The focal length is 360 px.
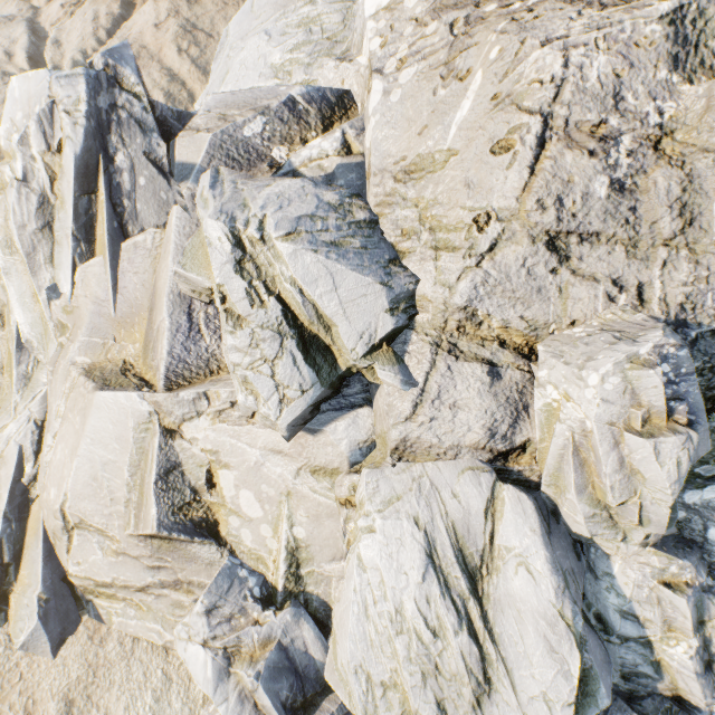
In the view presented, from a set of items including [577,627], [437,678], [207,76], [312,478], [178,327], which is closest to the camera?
[577,627]

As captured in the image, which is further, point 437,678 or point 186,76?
point 186,76

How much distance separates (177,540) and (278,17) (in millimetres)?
18830

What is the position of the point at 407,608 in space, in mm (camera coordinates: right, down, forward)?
(998, 5037, 7180)

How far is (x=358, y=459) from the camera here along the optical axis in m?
8.61

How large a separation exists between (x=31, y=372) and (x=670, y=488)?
17.6 meters

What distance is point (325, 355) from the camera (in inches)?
325

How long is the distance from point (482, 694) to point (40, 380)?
49.7 feet

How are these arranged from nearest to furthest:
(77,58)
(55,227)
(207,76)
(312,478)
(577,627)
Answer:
(577,627) → (312,478) → (55,227) → (207,76) → (77,58)

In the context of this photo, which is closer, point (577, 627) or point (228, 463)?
point (577, 627)

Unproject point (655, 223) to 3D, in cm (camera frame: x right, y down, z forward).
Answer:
(563, -252, 676)

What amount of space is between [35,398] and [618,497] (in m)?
16.4

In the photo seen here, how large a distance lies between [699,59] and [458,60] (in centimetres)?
431

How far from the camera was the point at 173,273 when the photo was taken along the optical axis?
8828 millimetres

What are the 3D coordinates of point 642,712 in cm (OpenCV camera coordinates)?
(541, 672, 678)

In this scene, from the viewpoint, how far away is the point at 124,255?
10.2m

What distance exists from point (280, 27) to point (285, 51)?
140 centimetres

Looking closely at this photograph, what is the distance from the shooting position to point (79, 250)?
10.5 m

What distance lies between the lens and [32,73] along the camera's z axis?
34.8ft

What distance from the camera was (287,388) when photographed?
8.10 metres

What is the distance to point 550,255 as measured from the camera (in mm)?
7113

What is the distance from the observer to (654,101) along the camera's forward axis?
6.58 m
